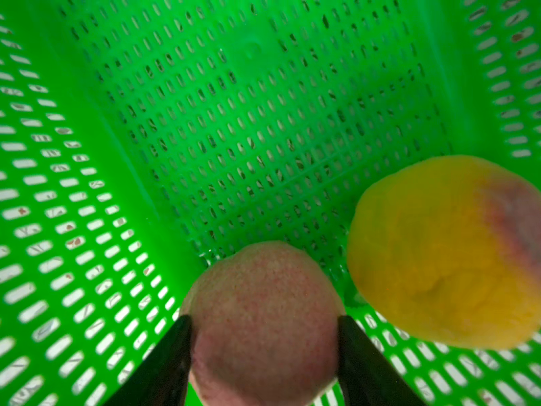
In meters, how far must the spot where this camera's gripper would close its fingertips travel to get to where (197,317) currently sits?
0.031

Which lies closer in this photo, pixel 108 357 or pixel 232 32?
pixel 108 357

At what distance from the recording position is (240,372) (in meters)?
0.072

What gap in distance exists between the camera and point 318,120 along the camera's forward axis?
13.0 cm

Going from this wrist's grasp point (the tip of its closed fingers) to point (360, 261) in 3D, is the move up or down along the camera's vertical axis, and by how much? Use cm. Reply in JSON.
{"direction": "up", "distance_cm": 2.5}

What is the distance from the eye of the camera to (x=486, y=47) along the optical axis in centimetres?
11.8

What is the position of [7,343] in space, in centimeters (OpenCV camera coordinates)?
(-8.2, 4.1, 7.0)

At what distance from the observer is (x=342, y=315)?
88 millimetres

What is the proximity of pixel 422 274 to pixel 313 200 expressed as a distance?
6.6 cm

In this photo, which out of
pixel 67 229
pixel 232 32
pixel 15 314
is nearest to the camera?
pixel 15 314

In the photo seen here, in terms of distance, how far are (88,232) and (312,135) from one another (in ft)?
0.401

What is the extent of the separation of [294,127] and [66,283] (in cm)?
12.5

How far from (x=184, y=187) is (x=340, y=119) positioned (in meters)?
0.099

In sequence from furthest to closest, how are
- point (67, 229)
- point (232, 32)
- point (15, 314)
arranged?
1. point (232, 32)
2. point (67, 229)
3. point (15, 314)

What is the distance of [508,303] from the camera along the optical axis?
0.072 m

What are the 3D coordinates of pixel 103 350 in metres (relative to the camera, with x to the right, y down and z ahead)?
(-0.068, 0.056, 0.092)

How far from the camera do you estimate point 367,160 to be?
13.4 centimetres

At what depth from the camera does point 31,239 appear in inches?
3.34

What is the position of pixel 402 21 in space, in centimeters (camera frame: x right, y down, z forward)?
(7.3, -9.3, 12.4)

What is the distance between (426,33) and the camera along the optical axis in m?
0.125

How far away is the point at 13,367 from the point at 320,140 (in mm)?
148

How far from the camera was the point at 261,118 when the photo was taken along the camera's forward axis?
0.129 metres

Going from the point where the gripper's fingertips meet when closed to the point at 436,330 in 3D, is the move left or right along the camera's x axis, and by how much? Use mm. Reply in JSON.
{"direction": "right", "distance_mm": 61}

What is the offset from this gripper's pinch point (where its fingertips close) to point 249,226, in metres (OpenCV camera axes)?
(-0.012, -0.036, 0.043)

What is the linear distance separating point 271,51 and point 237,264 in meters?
0.106

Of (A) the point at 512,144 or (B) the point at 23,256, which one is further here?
(A) the point at 512,144

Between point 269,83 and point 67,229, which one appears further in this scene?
point 269,83
